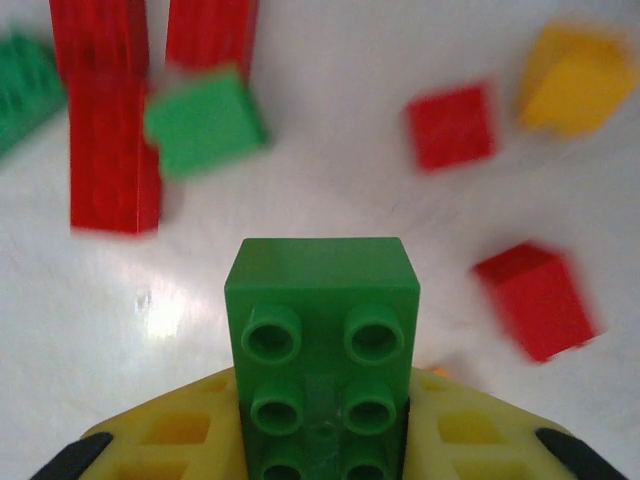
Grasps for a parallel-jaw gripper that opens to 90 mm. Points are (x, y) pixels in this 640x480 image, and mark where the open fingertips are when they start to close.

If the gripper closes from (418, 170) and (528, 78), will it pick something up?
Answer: No

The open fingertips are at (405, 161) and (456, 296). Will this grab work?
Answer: No

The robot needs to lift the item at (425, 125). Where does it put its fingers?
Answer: [[416, 57], [465, 205]]

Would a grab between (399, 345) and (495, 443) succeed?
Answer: No

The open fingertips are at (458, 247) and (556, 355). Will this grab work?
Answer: Yes

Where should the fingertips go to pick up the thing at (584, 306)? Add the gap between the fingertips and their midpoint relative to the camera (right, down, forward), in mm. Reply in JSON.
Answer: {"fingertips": [[467, 319], [578, 269]], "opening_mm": 55, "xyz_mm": [96, 25, 183]}

